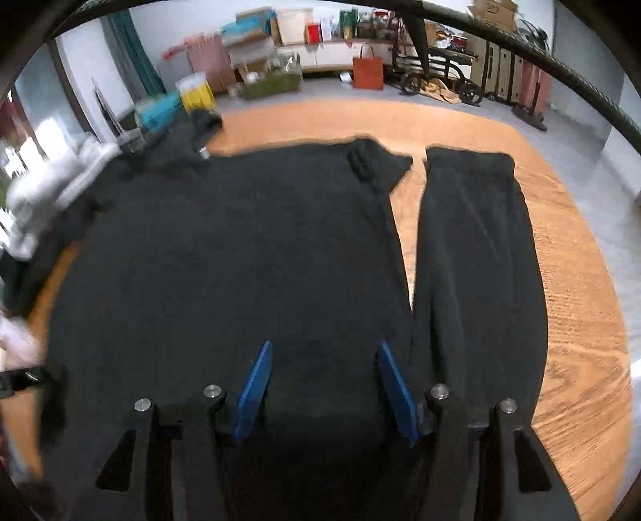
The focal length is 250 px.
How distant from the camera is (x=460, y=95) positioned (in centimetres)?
130.1

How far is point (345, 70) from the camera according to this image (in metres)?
1.526

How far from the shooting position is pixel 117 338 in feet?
0.412

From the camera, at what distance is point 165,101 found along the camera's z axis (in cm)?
152.3

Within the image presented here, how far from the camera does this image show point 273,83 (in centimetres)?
138.0

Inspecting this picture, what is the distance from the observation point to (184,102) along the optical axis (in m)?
1.472

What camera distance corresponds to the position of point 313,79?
1.637 meters

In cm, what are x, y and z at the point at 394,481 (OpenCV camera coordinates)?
(3.6, 10.2, 8.5)

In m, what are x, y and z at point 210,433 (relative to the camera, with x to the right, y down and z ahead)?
(-0.032, 0.045, 0.054)

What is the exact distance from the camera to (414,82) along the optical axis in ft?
4.195

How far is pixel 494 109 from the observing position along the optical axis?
1302 millimetres

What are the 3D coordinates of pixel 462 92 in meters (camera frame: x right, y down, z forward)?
(1.139, -1.497, 1.287)
